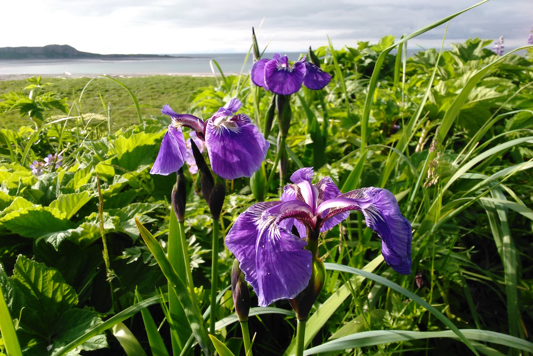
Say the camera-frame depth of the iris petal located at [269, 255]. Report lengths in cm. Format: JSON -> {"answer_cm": 19.5}
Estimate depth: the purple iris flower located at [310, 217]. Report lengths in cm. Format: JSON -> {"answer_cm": 21.6}
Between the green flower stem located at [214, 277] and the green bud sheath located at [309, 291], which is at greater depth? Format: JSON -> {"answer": "green flower stem"}
